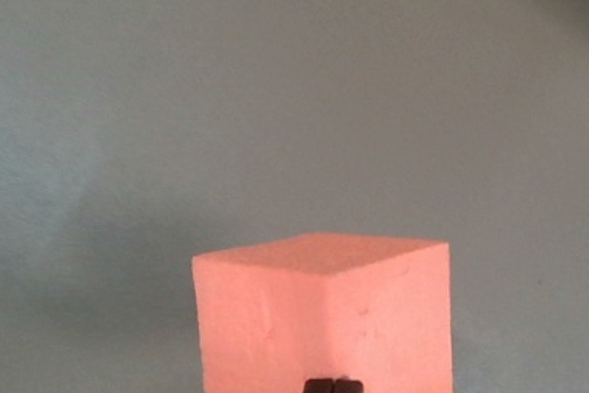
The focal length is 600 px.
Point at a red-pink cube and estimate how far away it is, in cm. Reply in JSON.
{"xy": [324, 338], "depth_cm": 15.9}
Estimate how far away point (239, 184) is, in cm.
31.3
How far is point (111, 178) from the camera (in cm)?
29.5
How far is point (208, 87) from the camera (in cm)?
31.5
